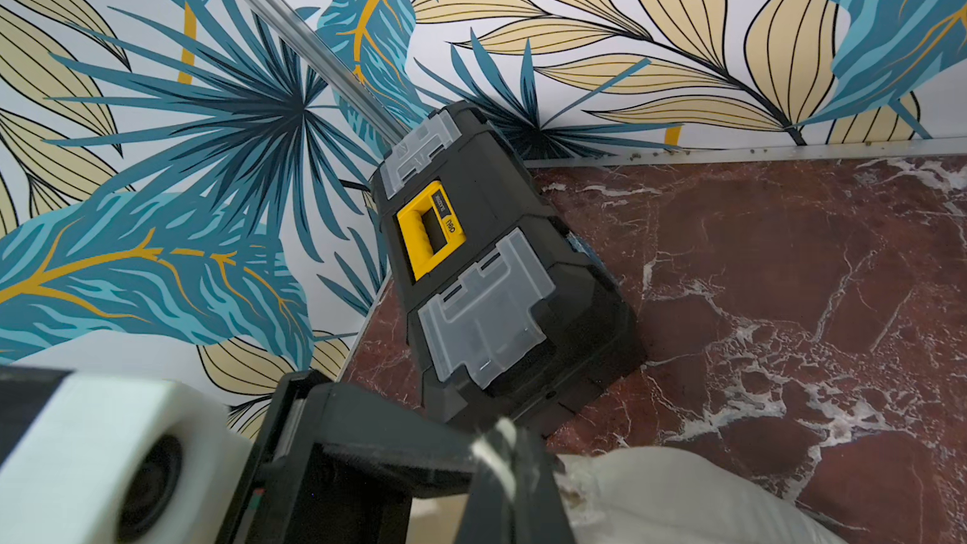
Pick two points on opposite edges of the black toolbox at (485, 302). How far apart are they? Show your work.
Actual size ≈ 40.0 cm
Opposite edges: (380, 166), (573, 415)
Size in the image = √((573 − 380)² + (415 − 166)²) = 315 px
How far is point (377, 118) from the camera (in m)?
0.81
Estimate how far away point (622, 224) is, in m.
0.58
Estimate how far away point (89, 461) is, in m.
0.07
